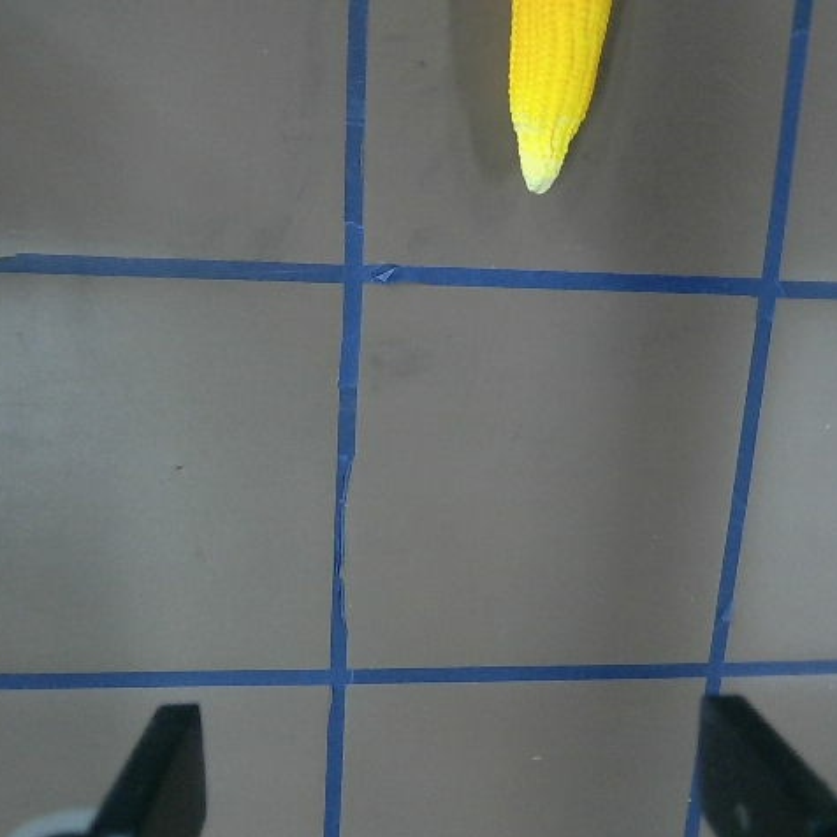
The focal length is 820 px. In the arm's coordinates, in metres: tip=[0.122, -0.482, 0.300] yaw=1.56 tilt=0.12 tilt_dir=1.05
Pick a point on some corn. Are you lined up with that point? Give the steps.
Corn: pixel (554, 34)
Where the gripper would land: (354, 442)
Gap right in the picture ≈ 0.097 m
Gap up in the picture ≈ 0.200 m
Picture right, in the arm's axes = (cos(yaw), sin(yaw)) = (cos(1.56), sin(1.56)) = (0.011, 1.000)
Picture up, in the arm's axes = (-sin(yaw), cos(yaw)) = (-1.000, 0.011)
Move = gap right × picture right + gap up × picture up = 0.097 × (0.011, 1.000) + 0.200 × (-1.000, 0.011) = (-0.199, 0.099) m
Goal = tip + move = (0.122, -0.482) + (-0.199, 0.099) = (-0.077, -0.383) m
Distance to move = √((-0.199)² + 0.099²) = 0.222 m
Lined up (within 0.02 m)? 0.222 ≥ 0.02, so no
